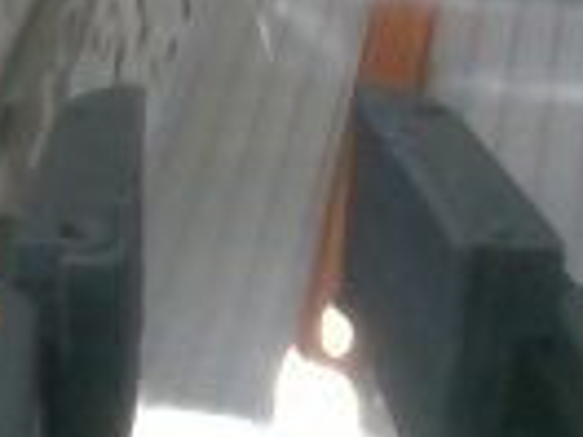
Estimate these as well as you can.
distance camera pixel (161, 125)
I'd estimate 261 mm.
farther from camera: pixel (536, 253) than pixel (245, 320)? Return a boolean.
false
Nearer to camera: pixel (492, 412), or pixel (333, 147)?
Pixel (492, 412) is the nearer one.
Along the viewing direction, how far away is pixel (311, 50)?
267 mm, roughly.
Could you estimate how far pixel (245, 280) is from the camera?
That's 240 mm.
